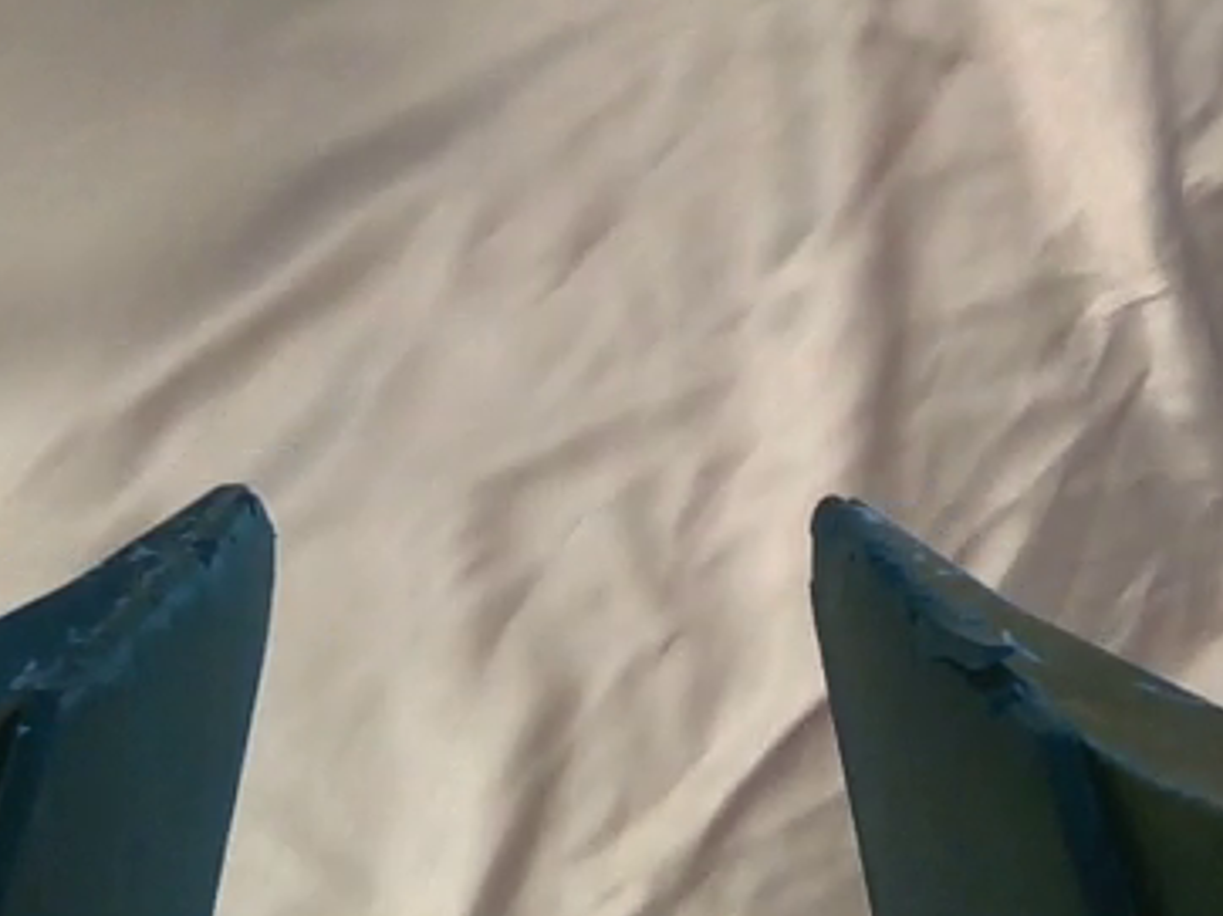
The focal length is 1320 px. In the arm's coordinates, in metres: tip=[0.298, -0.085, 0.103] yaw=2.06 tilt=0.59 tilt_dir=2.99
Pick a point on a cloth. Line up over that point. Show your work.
Cloth: pixel (542, 55)
Where the gripper would land: (343, 260)
Error right in the picture ≈ 0.037 m
Error up in the picture ≈ 0.033 m
Picture right, in the arm's axes = (cos(yaw), sin(yaw)) = (cos(2.06), sin(2.06)) = (-0.470, 0.883)
Picture up, in the arm's axes = (-sin(yaw), cos(yaw)) = (-0.883, -0.470)
Move = error right · picture right + error up · picture up = 0.037 · (-0.470, 0.883) + 0.033 · (-0.883, -0.470) = (-0.047, 0.017) m
New position = tip + move = (0.298, -0.085) + (-0.047, 0.017) = (0.251, -0.068) m
Length of the move = √((-0.047)² + 0.017²) = 0.050 m
Lined up before moving (within 0.02 m)? 0.050 ≥ 0.02, so no
